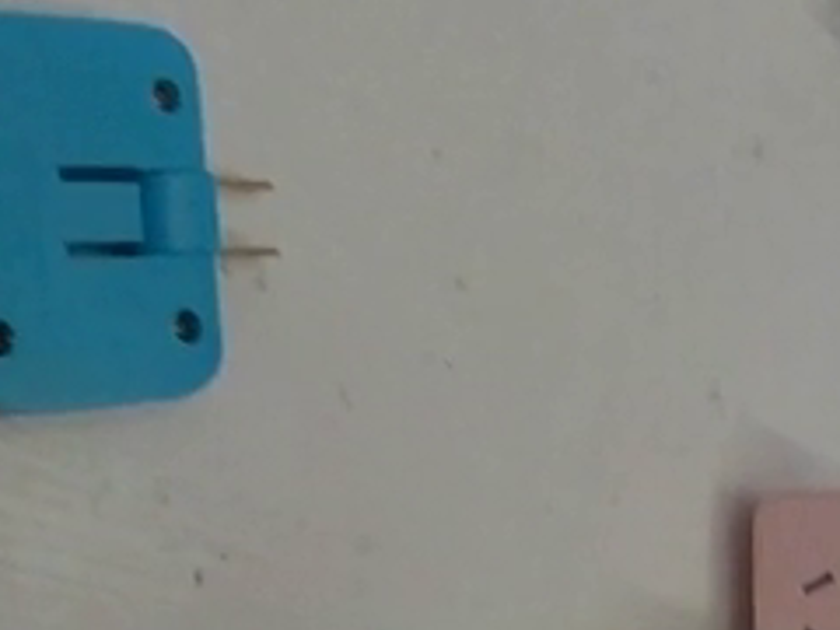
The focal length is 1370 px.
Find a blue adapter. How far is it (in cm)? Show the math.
Pixel: (43, 218)
Edges: (34, 17), (75, 410)
Span in the image = sqrt((75 - 34)^2 + (410 - 17)^2) = 395 px
True span ≈ 6.4 cm
Distance = focal length * true span / span in the image = 1370 * 6.4 / 395 = 22.2 cm
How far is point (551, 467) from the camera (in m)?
0.310
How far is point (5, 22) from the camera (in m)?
0.216
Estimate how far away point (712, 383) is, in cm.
34.3
